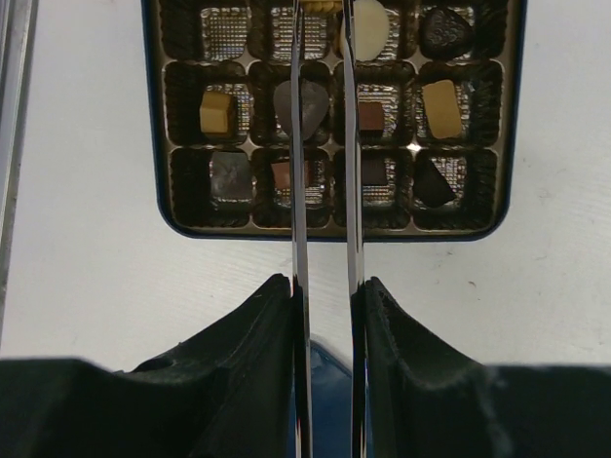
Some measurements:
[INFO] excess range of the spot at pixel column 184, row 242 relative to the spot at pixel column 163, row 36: 7.7 centimeters
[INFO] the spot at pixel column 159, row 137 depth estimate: 22.3 centimeters
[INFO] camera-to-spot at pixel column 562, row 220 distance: 25.9 centimeters
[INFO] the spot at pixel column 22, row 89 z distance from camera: 29.0 centimeters
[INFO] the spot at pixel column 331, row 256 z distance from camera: 28.2 centimeters
